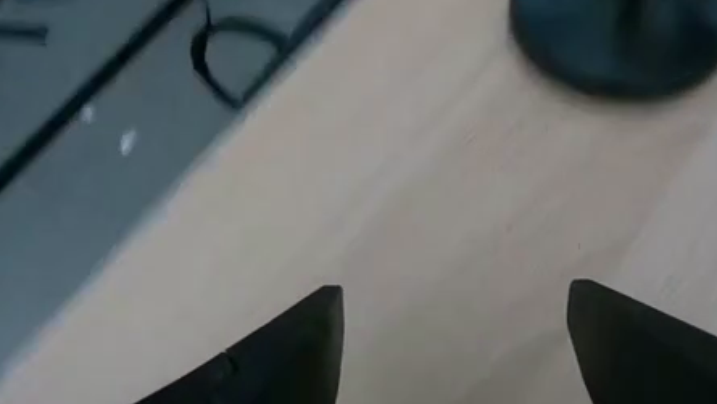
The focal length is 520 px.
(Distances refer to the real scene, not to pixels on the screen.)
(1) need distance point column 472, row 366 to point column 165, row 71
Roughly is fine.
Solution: About 49in, straight-line.
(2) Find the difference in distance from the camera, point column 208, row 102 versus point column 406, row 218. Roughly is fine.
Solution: That's about 41in.
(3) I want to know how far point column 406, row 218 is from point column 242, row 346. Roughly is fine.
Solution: Looks like 3in.
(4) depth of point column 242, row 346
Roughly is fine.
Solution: I'd say 3in.
